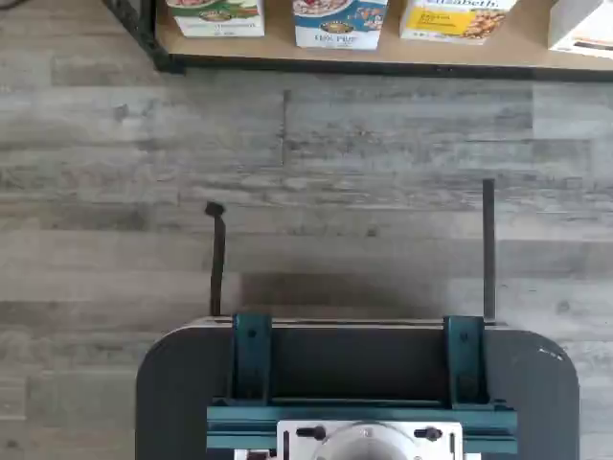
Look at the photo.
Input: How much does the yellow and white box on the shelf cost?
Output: Can't tell from the photo.
Input: Is pixel (207, 350) less than 430 mm away from where the picture was taken? Answer in JSON.
Output: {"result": false}
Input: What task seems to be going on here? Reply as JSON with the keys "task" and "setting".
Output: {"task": "a robot appears to be approaching or working near a shelf of boxed goods", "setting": "a wood-look floor in front of a shelf"}
Input: please estimate depth for pixel (111, 190)
Answer in mm. No need to be exact. Answer in JSON.
Output: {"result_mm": 997}
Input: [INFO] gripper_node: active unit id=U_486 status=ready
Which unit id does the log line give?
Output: The log line gives the unit id U_486.
Input: Please report the distance between the lens and the bottom shelf near (384, 65). Answer in mm. No need to be exact. Answer in JSON.
Output: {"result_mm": 929}
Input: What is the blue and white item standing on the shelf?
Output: It looks like a cardboard box of packaged food, probably cereal.
